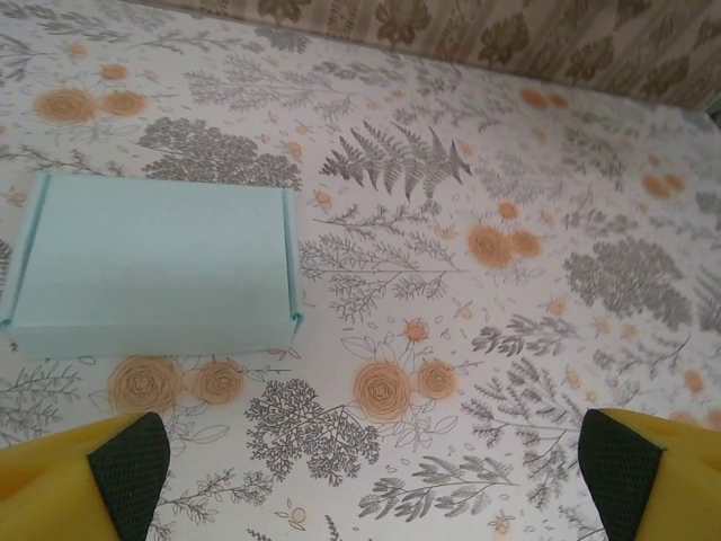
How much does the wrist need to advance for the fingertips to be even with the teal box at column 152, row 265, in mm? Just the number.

158

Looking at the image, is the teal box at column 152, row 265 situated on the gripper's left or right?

left

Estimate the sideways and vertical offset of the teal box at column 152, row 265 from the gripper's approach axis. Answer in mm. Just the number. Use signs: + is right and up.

-124, -35

